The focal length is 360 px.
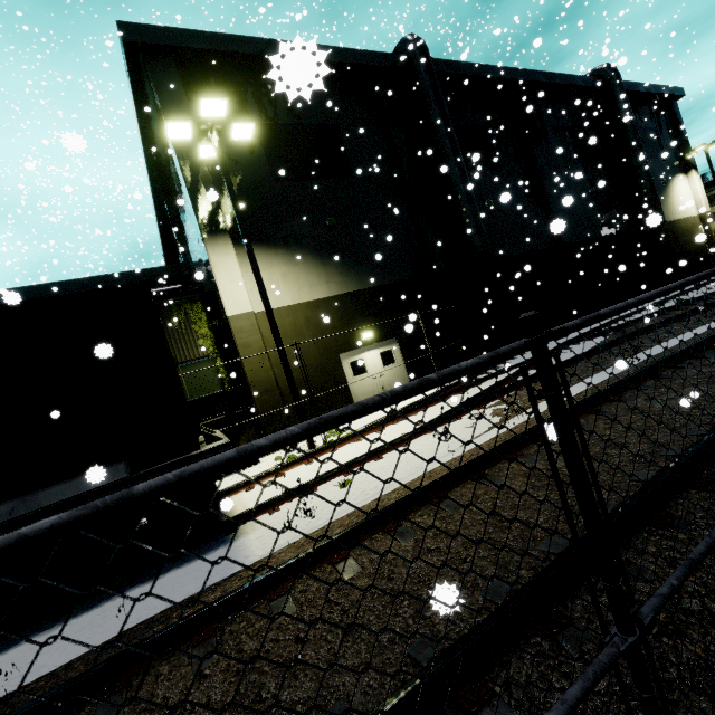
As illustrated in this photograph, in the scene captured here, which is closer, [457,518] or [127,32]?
[457,518]

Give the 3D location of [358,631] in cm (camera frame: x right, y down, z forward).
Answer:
(0, 220, 286)

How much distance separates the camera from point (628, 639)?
1.17 meters

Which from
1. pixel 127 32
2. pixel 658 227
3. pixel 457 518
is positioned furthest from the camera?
pixel 658 227

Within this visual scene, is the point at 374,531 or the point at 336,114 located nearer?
the point at 374,531

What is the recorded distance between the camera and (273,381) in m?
13.5

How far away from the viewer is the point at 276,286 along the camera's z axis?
1450 centimetres

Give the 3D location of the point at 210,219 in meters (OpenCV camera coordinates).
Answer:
(-5.45, -5.12, 13.27)

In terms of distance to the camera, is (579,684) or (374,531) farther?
(374,531)

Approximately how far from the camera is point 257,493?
7.33 meters

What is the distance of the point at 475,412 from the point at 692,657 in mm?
6366

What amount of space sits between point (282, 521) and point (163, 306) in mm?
11808

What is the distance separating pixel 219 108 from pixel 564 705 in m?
12.5

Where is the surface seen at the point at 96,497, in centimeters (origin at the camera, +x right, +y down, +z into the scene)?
(-343, 185, 471)

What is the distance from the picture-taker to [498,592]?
9.07 feet

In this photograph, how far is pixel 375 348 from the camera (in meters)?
16.1

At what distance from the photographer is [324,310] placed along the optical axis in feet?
50.0

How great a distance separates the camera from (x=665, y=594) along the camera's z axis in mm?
1285

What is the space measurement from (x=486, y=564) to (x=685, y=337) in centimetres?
1077

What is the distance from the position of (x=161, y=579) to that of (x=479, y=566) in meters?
4.24

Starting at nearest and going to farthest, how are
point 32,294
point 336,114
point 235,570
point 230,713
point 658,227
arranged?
point 230,713
point 235,570
point 336,114
point 32,294
point 658,227

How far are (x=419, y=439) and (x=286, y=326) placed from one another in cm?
867

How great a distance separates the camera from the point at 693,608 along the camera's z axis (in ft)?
7.32
